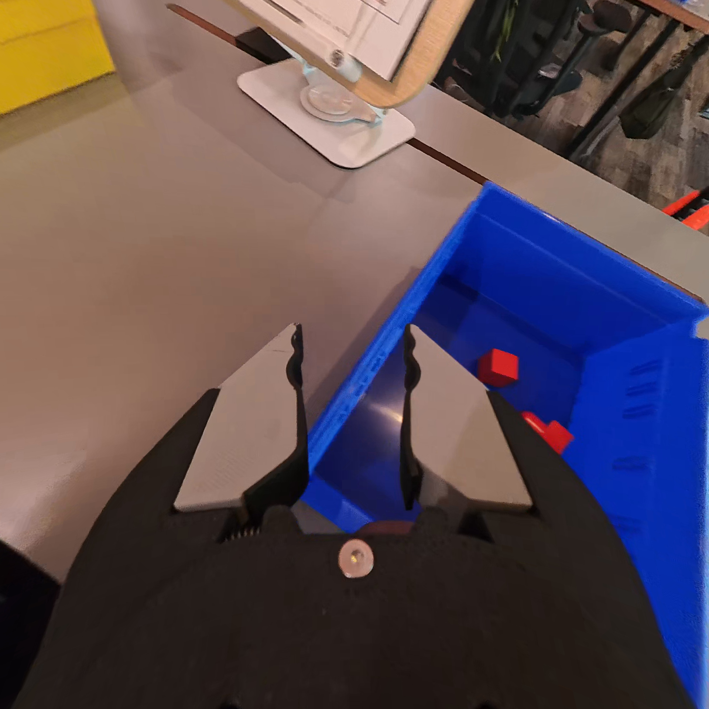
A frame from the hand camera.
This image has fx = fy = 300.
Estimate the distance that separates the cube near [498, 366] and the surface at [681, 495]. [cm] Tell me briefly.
About 13.7 centimeters apart.
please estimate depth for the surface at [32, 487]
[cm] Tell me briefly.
It's roughly 20.3 centimeters from the lens.
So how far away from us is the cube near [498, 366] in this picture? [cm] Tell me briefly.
It's 27.5 centimeters away.
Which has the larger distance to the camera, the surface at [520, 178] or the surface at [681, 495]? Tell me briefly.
The surface at [520, 178] is deeper.
